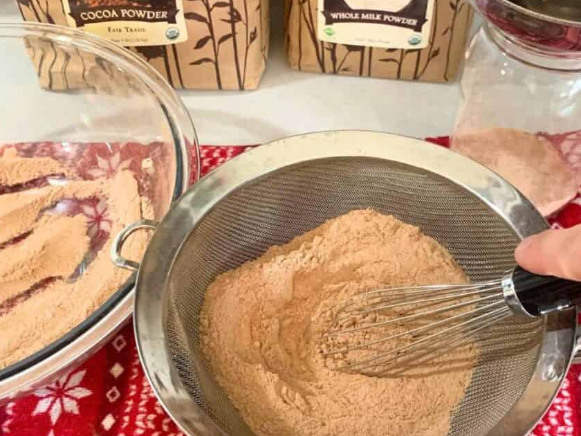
Tell me the distance from the viewpoint to the wire whisk at (443, 319). Tell me briefly.
Answer: Estimated at 54.0 centimetres.
Figure out whether the glass jar at (535, 114) or the brown powder in sieve at (290, 343) is nearer the camera. Tell me briefly.
Answer: The brown powder in sieve is closer to the camera.
Tell me how far it is between the wire whisk at (443, 319) and the glass jar at (535, 114). Tell me briefly.
Answer: It's about 16.3 centimetres.
I'm trying to figure out if the spot at (86, 125) or the spot at (465, 178) is closer to the camera. Which? Tell me briefly.
Answer: It looks like the spot at (465, 178) is nearer.
How much distance separates the camera from the spot at (239, 82)? Tell me briefly.
Answer: Around 69.7 centimetres.
